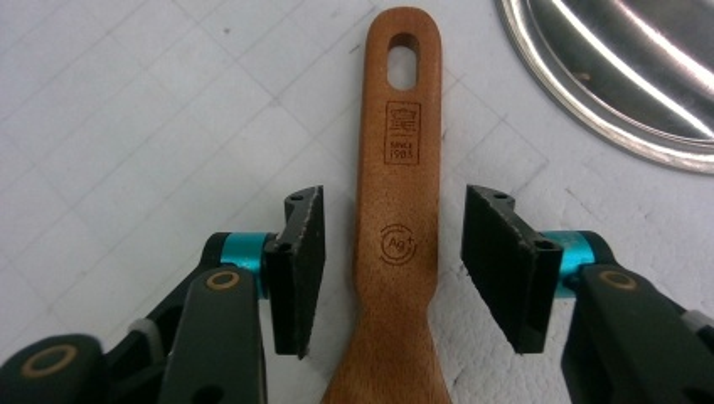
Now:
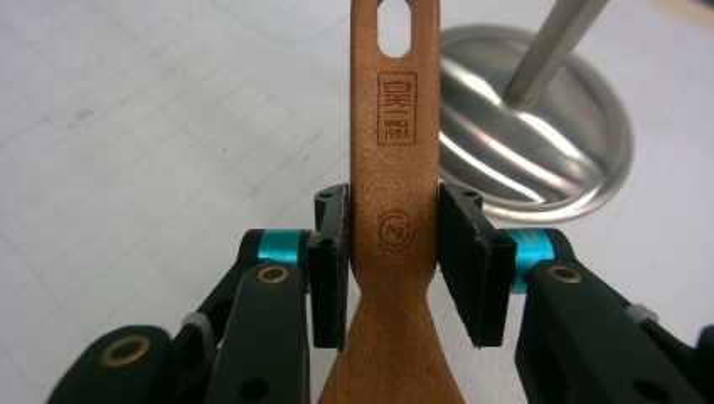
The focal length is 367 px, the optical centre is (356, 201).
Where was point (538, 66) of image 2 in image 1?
out of view
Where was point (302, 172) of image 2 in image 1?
[347, 73]
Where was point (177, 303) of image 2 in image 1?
[166, 269]
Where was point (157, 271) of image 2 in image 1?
[136, 221]
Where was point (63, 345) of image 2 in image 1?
[17, 317]
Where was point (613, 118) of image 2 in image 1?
out of view
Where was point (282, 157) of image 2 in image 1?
[316, 45]
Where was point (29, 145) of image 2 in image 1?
out of view
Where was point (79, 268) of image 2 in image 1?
[29, 209]
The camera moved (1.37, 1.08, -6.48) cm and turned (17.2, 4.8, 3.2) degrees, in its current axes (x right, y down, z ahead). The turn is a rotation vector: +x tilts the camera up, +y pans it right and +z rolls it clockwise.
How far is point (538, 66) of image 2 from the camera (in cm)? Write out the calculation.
Same point in image 1: out of view, so can't triangulate
Depth ≈ 18.3 cm
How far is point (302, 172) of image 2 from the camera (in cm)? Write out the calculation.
Same point in image 1: (347, 73)
Lens distortion: small
With the camera's turn undone = (347, 73) rotated by (-17.2, -4.8, -3.2) degrees = (313, 189)
Disparity in y = 189 − 172 = 17 px
Pixels from centre = 189 − 201 = -12 px
Depth = (focal length × move down − pixels from centre × move ahead) / disparity = (367 × 1.08 − (-12) × (-6.48)) / 17 = (396.36 − 77.76) / 17 = 318.6 / 17 = 18.7 cm
